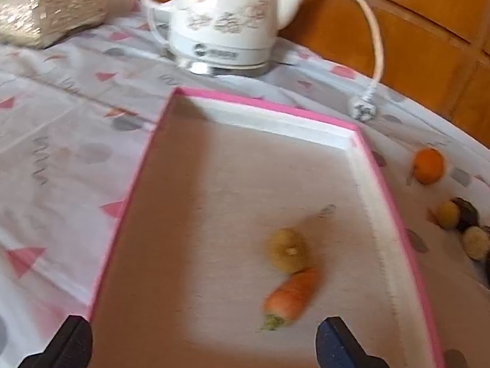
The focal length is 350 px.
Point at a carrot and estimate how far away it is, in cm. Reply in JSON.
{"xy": [287, 302], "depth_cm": 18.2}
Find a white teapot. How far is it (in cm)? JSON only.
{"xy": [226, 10], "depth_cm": 36.7}
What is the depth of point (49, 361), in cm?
8.3
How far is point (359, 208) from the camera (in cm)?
27.8
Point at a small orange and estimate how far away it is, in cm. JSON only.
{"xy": [427, 163], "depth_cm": 32.1}
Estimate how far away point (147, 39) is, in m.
0.486
